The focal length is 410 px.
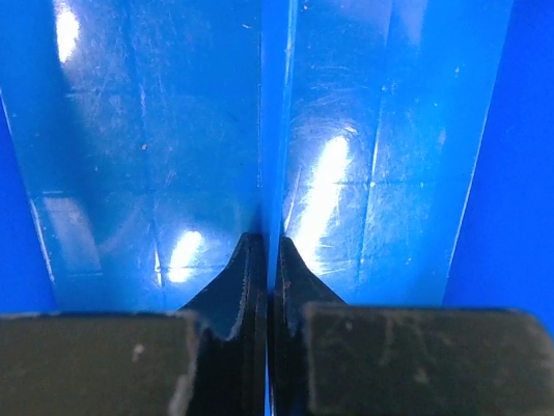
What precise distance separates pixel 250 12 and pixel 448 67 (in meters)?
0.078

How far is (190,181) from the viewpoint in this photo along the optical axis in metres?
0.164

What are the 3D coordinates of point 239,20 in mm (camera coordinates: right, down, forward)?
(-13, -66, 141)

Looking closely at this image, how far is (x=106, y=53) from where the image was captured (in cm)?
14.1

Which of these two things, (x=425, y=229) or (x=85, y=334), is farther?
(x=425, y=229)

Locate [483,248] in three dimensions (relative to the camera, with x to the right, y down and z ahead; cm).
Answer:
(8.9, 1.7, 17.4)

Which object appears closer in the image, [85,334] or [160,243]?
[85,334]

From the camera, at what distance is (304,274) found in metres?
0.104

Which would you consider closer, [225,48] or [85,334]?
[85,334]

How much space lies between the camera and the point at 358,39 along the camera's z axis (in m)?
0.146

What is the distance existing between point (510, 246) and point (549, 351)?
148 mm

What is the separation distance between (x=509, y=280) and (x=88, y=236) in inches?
6.86

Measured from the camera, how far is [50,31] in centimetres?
13.7

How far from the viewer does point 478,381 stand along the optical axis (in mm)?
32

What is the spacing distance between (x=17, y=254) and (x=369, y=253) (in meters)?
0.142

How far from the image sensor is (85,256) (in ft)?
0.575

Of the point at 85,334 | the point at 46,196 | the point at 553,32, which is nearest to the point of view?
the point at 85,334

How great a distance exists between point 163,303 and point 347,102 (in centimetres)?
12.0

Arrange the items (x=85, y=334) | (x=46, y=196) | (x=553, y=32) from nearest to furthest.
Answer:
(x=85, y=334) → (x=553, y=32) → (x=46, y=196)

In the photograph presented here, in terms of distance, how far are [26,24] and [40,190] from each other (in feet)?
0.201

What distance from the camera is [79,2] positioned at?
133 mm

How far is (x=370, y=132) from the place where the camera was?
0.527 feet

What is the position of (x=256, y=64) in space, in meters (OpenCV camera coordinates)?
(-0.007, -0.052, 0.147)
